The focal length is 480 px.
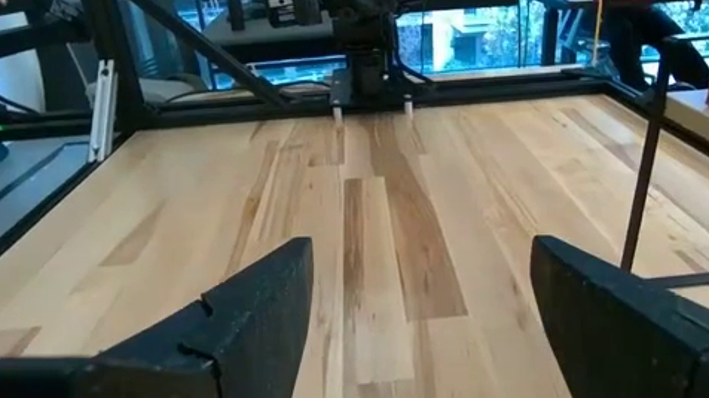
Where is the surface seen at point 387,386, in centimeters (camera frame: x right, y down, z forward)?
(2.0, 11.2, 29.3)

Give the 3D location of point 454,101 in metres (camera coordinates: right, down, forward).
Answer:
(0.156, -0.152, 0.737)

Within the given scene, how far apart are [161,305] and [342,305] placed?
0.140 m

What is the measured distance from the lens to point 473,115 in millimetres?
689

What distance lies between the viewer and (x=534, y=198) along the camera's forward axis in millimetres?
469

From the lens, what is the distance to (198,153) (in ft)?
2.119

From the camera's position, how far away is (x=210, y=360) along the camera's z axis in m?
0.061

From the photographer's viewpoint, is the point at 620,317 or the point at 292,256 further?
the point at 292,256

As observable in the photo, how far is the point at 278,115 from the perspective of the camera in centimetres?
74.0

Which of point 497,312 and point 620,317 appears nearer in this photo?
point 620,317

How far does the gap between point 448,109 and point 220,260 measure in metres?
0.438

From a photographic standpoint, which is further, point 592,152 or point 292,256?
point 592,152

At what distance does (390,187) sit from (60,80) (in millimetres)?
3477

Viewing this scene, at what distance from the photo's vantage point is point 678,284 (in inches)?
13.44

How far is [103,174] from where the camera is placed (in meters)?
0.612

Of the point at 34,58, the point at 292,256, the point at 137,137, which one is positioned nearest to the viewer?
the point at 292,256

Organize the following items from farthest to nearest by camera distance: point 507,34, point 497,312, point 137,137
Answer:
point 507,34 → point 137,137 → point 497,312

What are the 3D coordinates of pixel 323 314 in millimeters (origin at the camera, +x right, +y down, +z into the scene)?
(-22, 82, 354)

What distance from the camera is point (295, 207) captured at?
49.7 centimetres

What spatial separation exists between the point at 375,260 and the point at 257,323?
33.1cm

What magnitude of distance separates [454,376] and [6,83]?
3679 millimetres

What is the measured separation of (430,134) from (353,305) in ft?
1.116

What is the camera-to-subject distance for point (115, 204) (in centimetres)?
53.5
